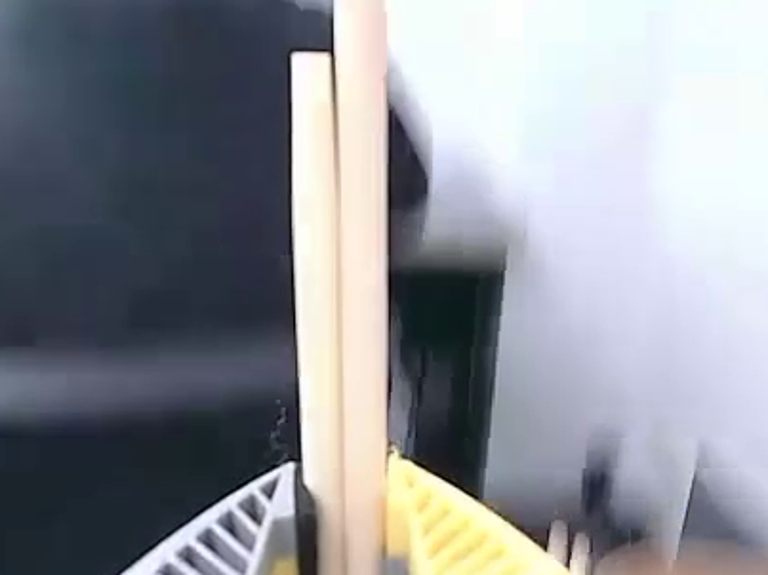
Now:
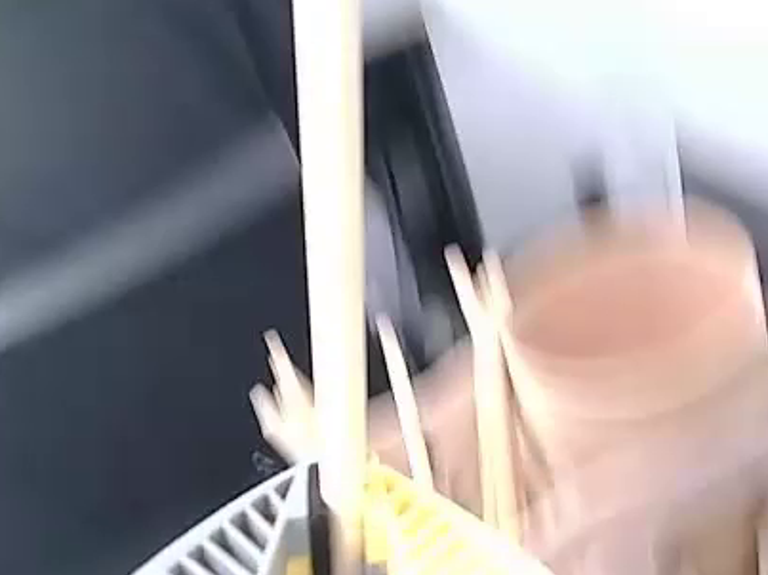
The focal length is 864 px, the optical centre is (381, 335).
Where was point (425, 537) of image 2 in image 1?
on the gripper
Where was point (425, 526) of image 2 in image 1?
on the gripper
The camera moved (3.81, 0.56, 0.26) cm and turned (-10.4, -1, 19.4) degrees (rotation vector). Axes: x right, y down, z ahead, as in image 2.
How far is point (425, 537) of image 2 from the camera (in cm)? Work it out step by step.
Match in image 1: it moves with the camera, so can't triangulate
Depth by eye: about 11.0 cm
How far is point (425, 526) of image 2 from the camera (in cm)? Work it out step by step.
Match in image 1: it moves with the camera, so can't triangulate
Depth by eye: about 11.3 cm
